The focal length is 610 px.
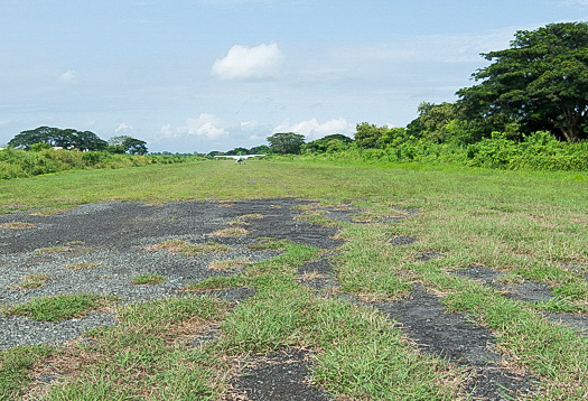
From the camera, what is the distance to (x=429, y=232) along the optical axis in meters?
10.0

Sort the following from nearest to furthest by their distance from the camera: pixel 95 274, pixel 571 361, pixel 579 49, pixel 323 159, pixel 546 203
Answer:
pixel 571 361 → pixel 95 274 → pixel 546 203 → pixel 579 49 → pixel 323 159

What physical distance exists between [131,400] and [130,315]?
1.84m

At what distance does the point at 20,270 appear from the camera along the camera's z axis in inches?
297

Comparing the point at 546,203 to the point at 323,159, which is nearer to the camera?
the point at 546,203

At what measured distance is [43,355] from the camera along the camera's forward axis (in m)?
4.44

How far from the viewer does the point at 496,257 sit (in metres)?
7.79

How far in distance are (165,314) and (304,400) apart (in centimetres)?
215

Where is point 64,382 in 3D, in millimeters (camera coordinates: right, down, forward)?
(-1490, 1193, 3909)

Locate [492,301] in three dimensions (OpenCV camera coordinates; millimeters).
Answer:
(1896, 982, 5715)

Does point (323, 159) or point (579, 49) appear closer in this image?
point (579, 49)

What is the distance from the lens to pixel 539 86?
3604cm

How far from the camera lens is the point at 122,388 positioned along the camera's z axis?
12.5 feet

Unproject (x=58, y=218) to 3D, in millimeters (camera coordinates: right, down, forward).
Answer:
(-5030, 441, 13171)

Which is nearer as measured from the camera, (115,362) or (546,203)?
(115,362)

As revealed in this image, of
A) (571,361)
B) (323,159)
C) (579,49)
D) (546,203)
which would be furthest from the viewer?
(323,159)

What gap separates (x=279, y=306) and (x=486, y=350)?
6.32ft

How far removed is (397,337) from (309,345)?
704 mm

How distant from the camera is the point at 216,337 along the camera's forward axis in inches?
191

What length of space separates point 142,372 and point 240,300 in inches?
76.7

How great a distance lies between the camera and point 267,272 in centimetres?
723

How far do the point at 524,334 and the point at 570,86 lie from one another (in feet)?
112

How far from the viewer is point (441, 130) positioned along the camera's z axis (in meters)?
51.3
